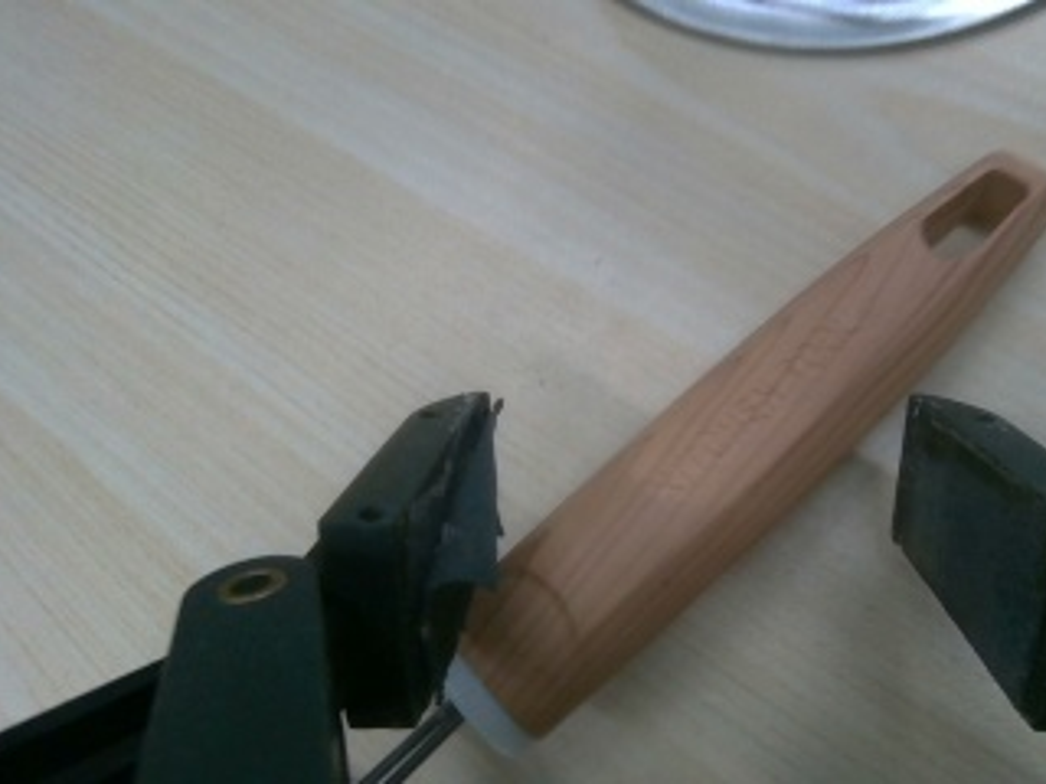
Prompt: Can you estimate how wide the wooden handle actually is, in centimeters?
Response: 2 cm

Prompt: I need the length of the wooden handle.
1. 19 cm
2. 12 cm
3. 46 cm
4. 30 cm
Response: 2

Prompt: Camera-to-wooden handle range?
1. 20 cm
2. 10 cm
Response: 2

